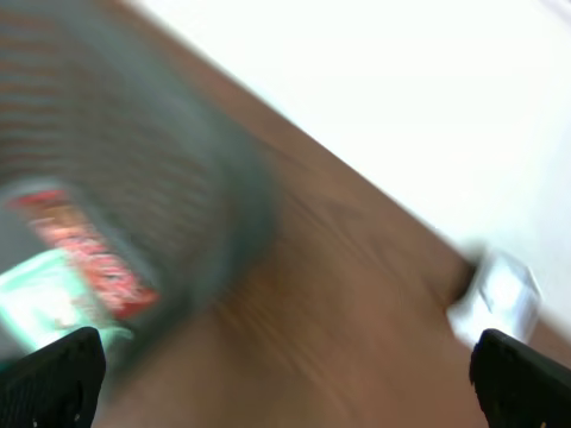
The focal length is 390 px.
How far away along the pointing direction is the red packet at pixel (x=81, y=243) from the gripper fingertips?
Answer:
311 mm.
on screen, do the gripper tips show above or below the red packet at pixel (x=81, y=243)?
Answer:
Below.
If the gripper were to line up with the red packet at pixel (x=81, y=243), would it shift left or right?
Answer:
Left.
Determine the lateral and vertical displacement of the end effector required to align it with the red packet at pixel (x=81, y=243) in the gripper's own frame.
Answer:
235 mm left and 152 mm down.
